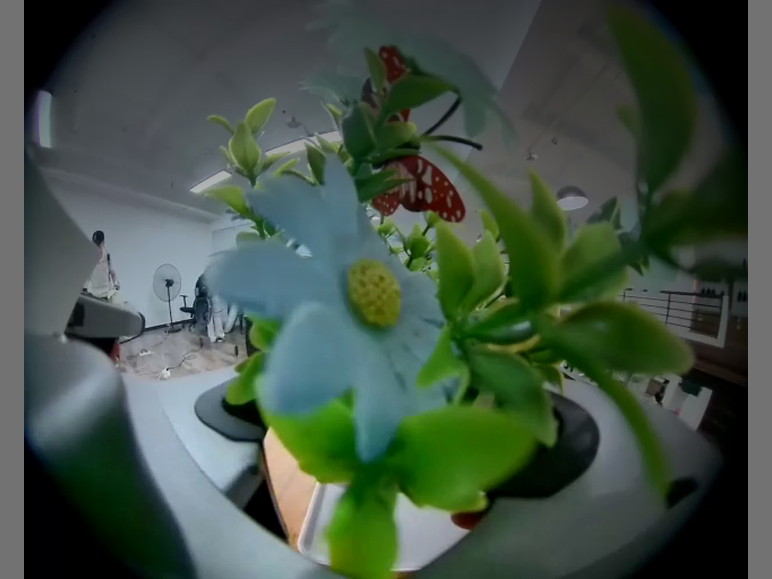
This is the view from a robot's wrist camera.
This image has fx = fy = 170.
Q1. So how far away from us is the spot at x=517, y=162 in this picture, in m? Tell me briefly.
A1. About 2.39 metres from the camera.

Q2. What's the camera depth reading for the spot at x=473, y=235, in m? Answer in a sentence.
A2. The camera is 5.19 metres from the spot at x=473, y=235.

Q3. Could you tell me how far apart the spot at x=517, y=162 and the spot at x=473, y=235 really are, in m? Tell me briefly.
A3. Close to 2.93 metres.

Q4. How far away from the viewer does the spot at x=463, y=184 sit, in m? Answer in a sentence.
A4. Its depth is about 1.65 metres.

